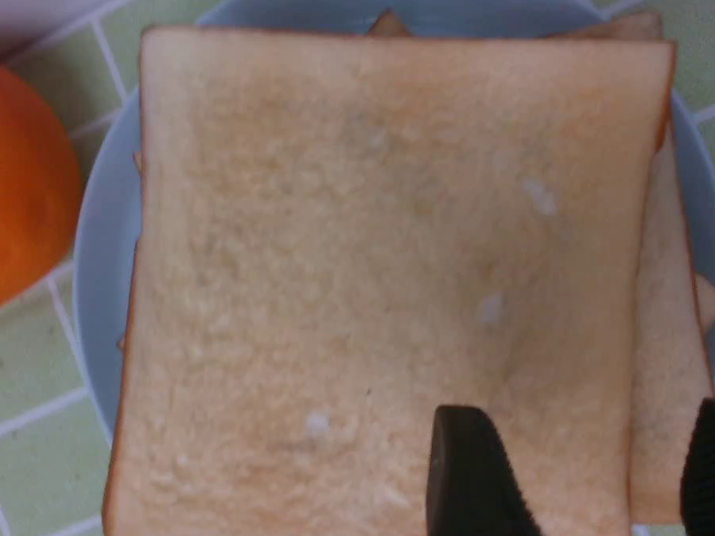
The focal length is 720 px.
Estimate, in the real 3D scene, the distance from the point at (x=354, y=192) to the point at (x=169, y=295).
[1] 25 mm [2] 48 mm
2

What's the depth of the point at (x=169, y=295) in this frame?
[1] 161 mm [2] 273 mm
1

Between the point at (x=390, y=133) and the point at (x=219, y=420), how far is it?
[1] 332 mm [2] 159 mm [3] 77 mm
3

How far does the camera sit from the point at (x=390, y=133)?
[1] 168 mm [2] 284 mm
1

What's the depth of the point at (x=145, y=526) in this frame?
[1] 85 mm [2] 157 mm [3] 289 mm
2

